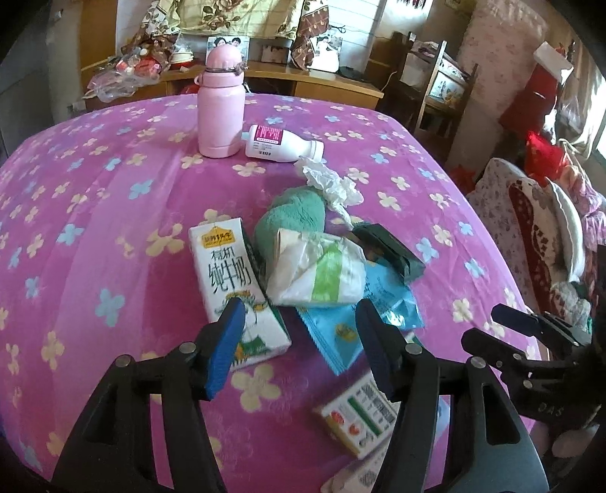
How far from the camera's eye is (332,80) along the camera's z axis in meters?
1.065

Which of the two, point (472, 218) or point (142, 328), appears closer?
point (142, 328)

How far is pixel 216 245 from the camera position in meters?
0.176

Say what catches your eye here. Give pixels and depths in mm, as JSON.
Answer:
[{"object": "pink flask", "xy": [220, 109], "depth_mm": 255}, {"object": "white bottle", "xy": [280, 142], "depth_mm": 295}, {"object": "pink flowered tablecloth", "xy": [114, 227], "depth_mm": 208}, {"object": "crumpled tissue", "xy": [330, 181], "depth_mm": 242}, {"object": "teal fuzzy cloth", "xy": [292, 219], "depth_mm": 197}, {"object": "milk carton", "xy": [235, 288], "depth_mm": 158}]

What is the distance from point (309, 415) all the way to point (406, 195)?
0.337 meters

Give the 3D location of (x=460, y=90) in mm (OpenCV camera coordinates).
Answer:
(1024, -1002, 960)

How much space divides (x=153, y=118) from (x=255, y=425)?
1.869 feet

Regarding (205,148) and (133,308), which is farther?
(205,148)

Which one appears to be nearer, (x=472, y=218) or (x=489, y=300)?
(x=489, y=300)

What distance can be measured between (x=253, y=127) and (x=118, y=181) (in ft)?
0.700

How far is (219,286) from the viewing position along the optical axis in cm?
15.6

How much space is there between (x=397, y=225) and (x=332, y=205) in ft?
0.365

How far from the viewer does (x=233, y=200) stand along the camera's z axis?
0.265 m

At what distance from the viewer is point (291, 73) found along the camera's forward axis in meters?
1.034

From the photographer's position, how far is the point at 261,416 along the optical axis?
0.137m

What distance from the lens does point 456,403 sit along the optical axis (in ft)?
0.175

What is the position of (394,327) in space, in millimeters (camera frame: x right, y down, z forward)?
(40, 34, 90)

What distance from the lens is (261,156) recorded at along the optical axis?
307 mm
